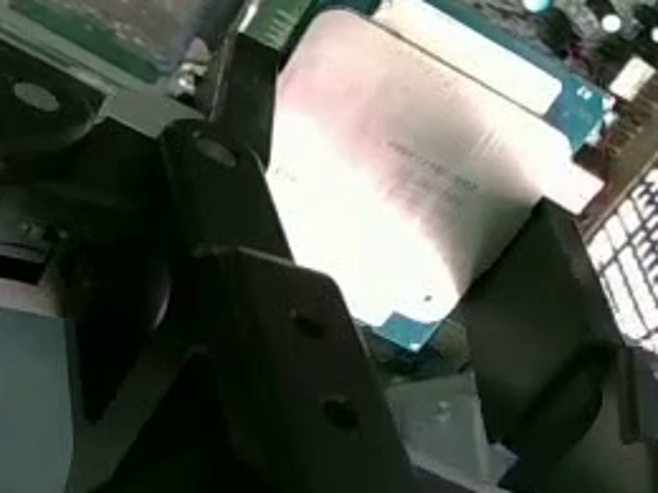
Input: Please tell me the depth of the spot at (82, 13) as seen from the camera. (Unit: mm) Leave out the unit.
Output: 313
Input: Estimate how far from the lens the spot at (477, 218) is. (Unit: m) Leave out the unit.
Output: 0.154
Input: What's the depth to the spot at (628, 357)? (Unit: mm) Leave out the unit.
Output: 125
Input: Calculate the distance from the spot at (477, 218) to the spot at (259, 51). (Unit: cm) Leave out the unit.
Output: 4.2
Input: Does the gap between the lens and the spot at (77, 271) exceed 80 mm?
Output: Yes
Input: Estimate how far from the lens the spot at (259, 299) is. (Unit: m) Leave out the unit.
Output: 0.089
